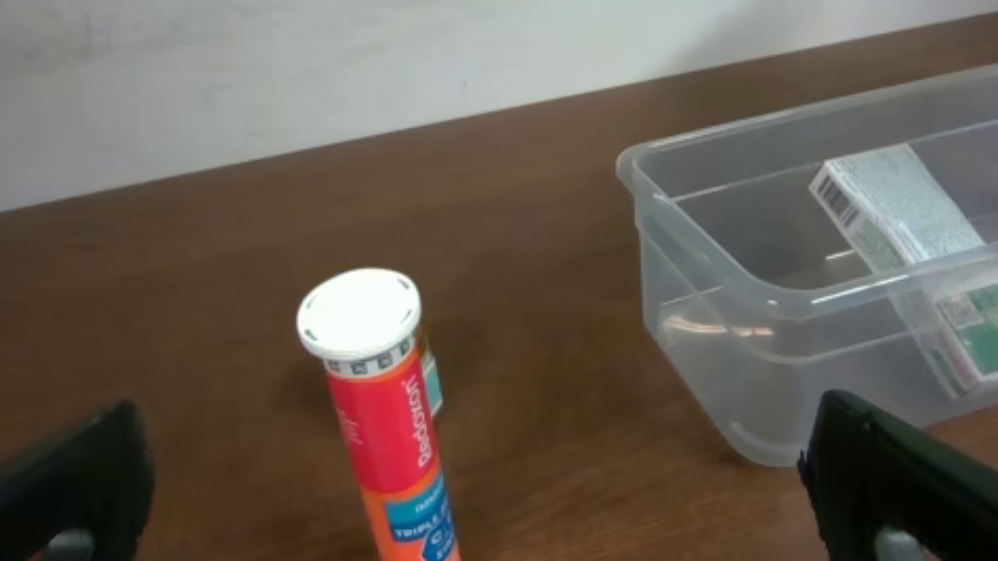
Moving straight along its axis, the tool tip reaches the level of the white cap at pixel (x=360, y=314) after eight centimetres.
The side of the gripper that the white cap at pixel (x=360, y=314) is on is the left.
